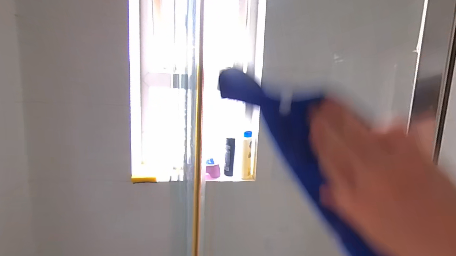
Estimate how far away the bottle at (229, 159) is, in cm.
100.5
